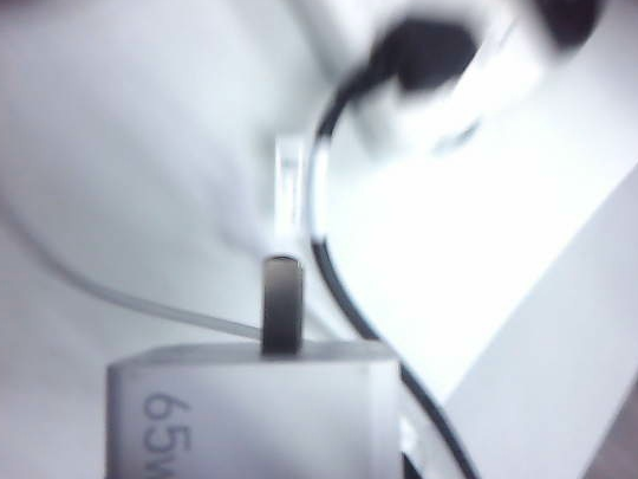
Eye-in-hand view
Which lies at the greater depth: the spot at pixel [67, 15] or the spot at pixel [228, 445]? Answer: spot at pixel [67, 15]
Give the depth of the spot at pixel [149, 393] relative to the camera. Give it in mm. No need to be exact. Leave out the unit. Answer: 69
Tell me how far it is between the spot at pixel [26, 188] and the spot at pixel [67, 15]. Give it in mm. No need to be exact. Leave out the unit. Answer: 65
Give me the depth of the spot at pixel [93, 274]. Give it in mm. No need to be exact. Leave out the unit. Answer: 188
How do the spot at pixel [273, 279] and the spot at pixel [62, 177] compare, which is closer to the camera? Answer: spot at pixel [273, 279]
